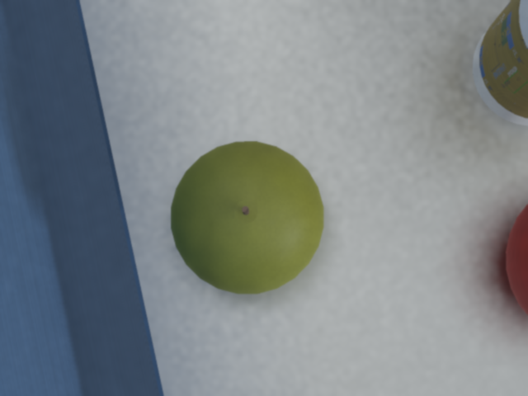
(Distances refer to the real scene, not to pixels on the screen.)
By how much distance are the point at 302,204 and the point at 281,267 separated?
26 mm

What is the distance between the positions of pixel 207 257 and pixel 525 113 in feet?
0.48

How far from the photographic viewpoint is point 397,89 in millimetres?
457

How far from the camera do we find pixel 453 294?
44.8 centimetres

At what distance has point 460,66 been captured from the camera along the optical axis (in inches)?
18.04

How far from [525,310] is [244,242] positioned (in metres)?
0.12

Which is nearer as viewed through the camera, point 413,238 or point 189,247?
point 189,247

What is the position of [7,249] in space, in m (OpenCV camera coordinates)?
(-0.094, 0.019, 0.384)

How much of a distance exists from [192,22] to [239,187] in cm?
10.0

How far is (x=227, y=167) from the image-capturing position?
40.2cm

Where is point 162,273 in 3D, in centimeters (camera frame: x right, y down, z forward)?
(-4.3, 3.2, 45.0)

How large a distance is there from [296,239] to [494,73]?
0.11 metres

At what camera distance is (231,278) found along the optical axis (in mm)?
404

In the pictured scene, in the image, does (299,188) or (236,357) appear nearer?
(299,188)

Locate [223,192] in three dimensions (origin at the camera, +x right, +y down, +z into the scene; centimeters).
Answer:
(-1.5, -0.2, 39.7)

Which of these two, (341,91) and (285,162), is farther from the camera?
(341,91)

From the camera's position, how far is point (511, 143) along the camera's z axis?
455 millimetres

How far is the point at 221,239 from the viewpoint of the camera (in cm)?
39.6

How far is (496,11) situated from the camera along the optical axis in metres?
0.46

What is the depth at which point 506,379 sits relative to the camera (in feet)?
1.46

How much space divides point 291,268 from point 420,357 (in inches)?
3.12
